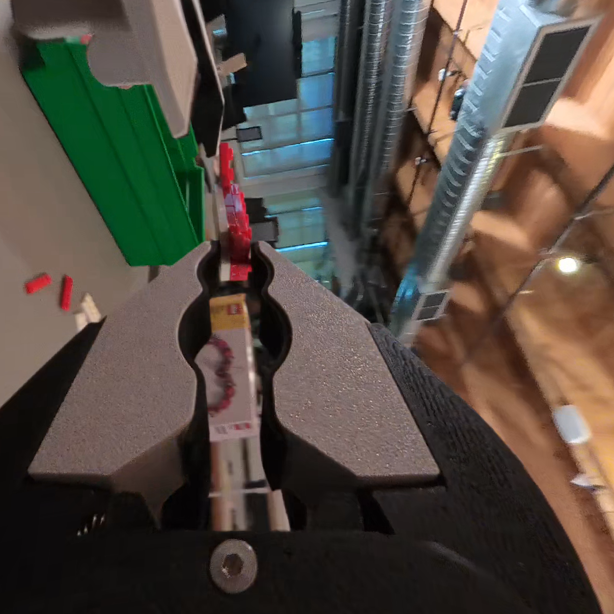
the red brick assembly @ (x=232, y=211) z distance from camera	6in.
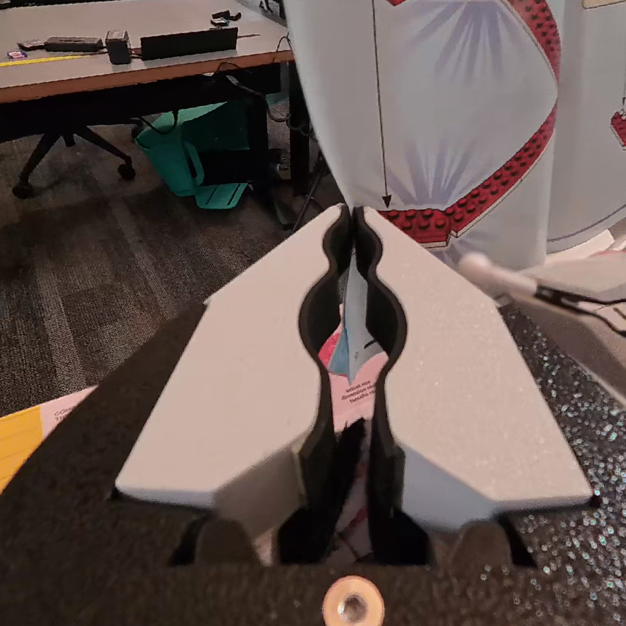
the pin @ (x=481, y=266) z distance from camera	7in.
